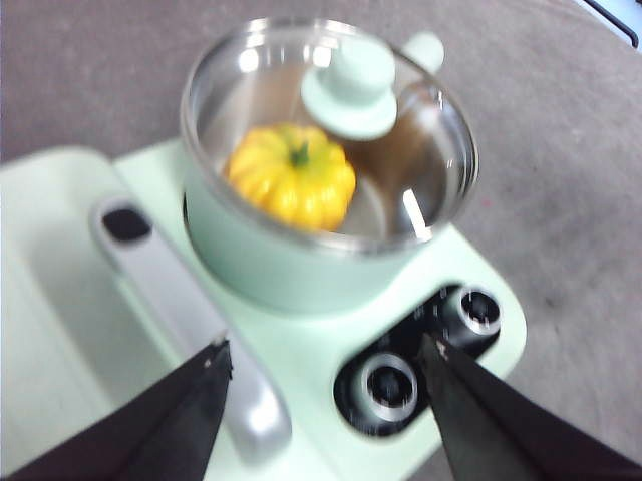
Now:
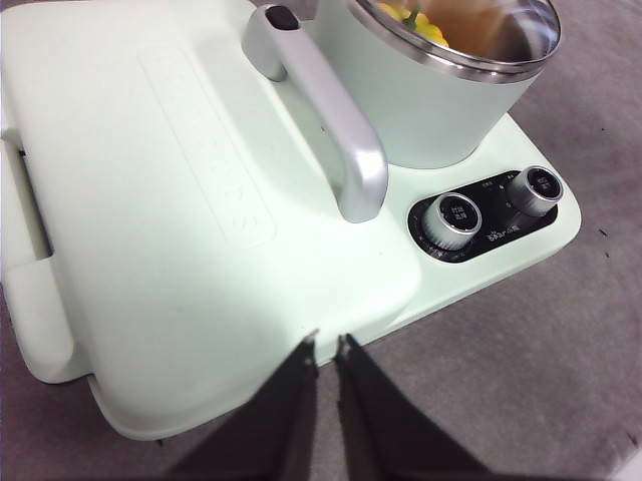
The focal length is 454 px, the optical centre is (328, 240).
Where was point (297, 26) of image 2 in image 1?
[148, 228]
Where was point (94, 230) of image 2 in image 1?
out of view
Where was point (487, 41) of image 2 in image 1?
[395, 145]
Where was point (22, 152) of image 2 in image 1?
out of view
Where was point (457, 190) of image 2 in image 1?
[387, 334]
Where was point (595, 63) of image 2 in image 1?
[518, 87]
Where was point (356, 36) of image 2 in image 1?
[230, 221]
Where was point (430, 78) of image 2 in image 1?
[328, 262]
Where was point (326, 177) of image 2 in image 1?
hidden
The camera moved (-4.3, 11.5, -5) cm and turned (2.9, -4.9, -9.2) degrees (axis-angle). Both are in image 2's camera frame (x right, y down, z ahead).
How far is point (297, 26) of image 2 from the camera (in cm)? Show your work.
Match in image 1: (148, 228)
Lens distortion: small
With the camera's turn undone = (148, 228) rotated by (-2.9, 4.9, 9.2) degrees = (194, 226)
Parallax in y = 226 - 26 = 200 px
Pixels from centre = 226 - 240 = -14 px
Depth = (focal length * move down - pixels from centre * move ahead) / parallax = (454 * 11.5 - (-14) * (-5)) / 200 = (5221 - 70) / 200 = 5151 / 200 = 25.8 cm
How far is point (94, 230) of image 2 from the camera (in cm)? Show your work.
Match in image 1: out of view, so can't triangulate
Estimated depth ~ 20.6 cm
